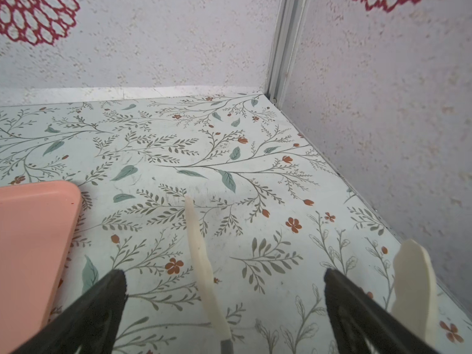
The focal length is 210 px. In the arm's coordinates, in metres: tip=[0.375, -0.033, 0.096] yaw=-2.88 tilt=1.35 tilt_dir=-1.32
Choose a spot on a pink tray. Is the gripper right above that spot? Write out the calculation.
Pink tray: pixel (2, 231)
Spot straight below the gripper: (219, 338)
Gap right in the image ≈ -0.200 m
Gap up in the image ≈ 0.071 m
Image right, in the arm's axes = (cos(yaw), sin(yaw)) = (cos(-2.88), sin(-2.88)) = (-0.966, -0.259)
Image up, in the arm's axes = (-sin(yaw), cos(yaw)) = (0.259, -0.966)
Move = gap right × image right + gap up × image up = -0.200 × (-0.966, -0.259) + 0.071 × (0.259, -0.966) = (0.212, -0.017) m
Target = tip + move = (0.375, -0.033) + (0.212, -0.017) = (0.587, -0.050) m
Distance to move = √(0.212² + (-0.017)²) = 0.213 m
Lined up (within 0.02 m)? 0.213 ≥ 0.02, so no
